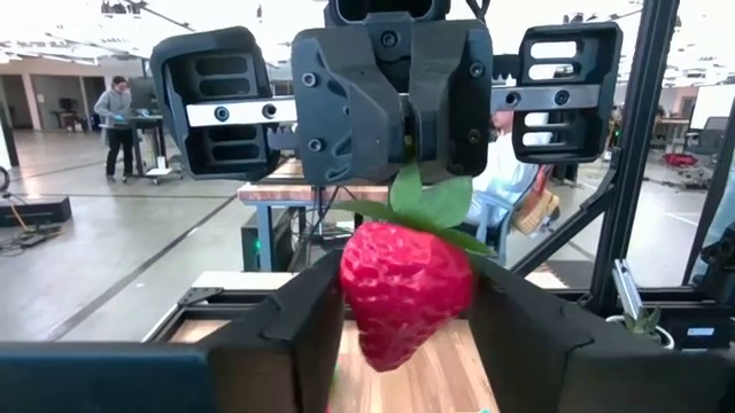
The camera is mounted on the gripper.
**Question:** farther from camera: the red strawberry at <404, 291> or pixel <681, 77>?
A) pixel <681, 77> B) the red strawberry at <404, 291>
**Answer:** A)

**Question:** Checking: how far is pixel <477, 372> from my camera right now?
A) 0.84 metres B) 0.32 metres C) 0.52 metres
**Answer:** C)

**Question:** Report the depth value at pixel <44, 383>.
A) 0.06 metres B) 0.04 metres
**Answer:** B)

**Question:** Is pixel <80, 36> further away from the camera than pixel <194, 233>?
A) No B) Yes
**Answer:** B)

**Question:** For this photo, is pixel <561, 262> or pixel <399, 246> closer to the camera?
A) pixel <561, 262> B) pixel <399, 246>
**Answer:** B)

**Question:** how far pixel <194, 233> from the red strawberry at <404, 291>
A) 2.68 metres B) 8.13 metres C) 3.88 metres D) 5.62 metres
**Answer:** C)

